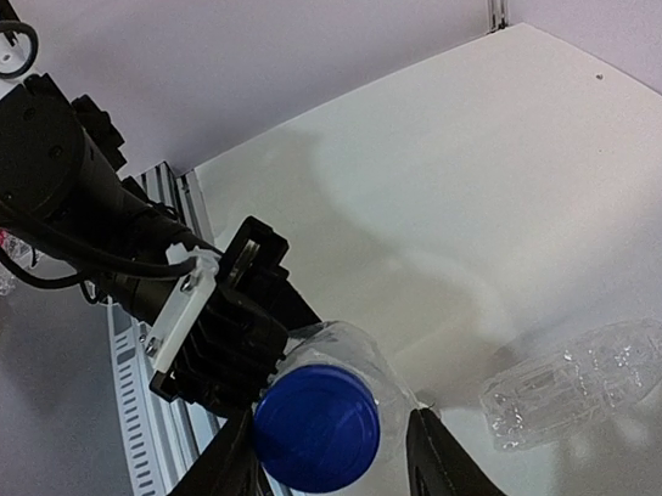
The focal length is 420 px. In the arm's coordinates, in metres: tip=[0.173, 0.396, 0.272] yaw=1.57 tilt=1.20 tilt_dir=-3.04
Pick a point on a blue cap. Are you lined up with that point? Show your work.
Blue cap: at (315, 434)
Spot straight below the gripper: (331, 431)
Gap right in the image ≈ -0.001 m
Gap up in the image ≈ -0.004 m
Image right, in the arm's axes = (cos(yaw), sin(yaw)) = (cos(1.57), sin(1.57)) = (0.001, 1.000)
Image up, in the arm's axes = (-sin(yaw), cos(yaw)) = (-1.000, 0.001)
Move = gap right × image right + gap up × image up = -0.001 × (0.001, 1.000) + (-0.004) × (-1.000, 0.001) = (0.004, -0.001) m
Target = tip + move = (0.173, 0.396) + (0.004, -0.001) = (0.177, 0.395) m
Length of the move = √(0.004² + (-0.001)²) = 0.004 m
Lined up (within 0.02 m)? 0.004 < 0.02, so yes
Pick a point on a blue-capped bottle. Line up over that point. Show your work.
Blue-capped bottle: at (331, 416)
Spot straight below the gripper: (331, 431)
Gap right in the image ≈ 0.003 m
Gap up in the image ≈ 0.000 m
Image right, in the arm's axes = (cos(yaw), sin(yaw)) = (cos(1.57), sin(1.57)) = (0.001, 1.000)
Image up, in the arm's axes = (-sin(yaw), cos(yaw)) = (-1.000, 0.001)
Move = gap right × image right + gap up × image up = 0.003 × (0.001, 1.000) + 0.000 × (-1.000, 0.001) = (0.000, 0.003) m
Target = tip + move = (0.173, 0.396) + (0.000, 0.003) = (0.173, 0.399) m
Length of the move = √(0.000² + 0.003²) = 0.003 m
Lined up to begin with (within 0.02 m)? 0.003 < 0.02, so yes
